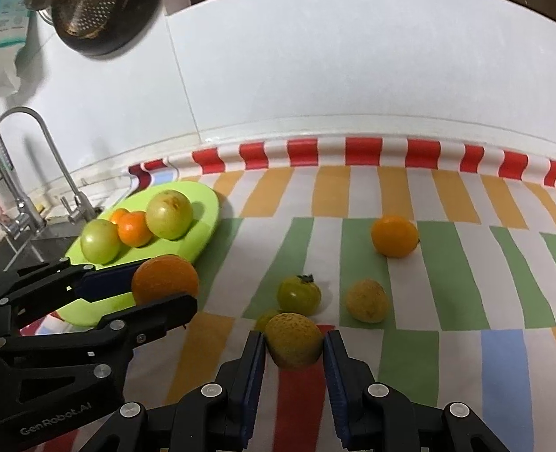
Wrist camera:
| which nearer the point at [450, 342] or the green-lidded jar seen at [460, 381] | can't see any green-lidded jar |
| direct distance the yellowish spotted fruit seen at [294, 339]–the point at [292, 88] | 30 centimeters |
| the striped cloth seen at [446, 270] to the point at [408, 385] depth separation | 6 centimeters |
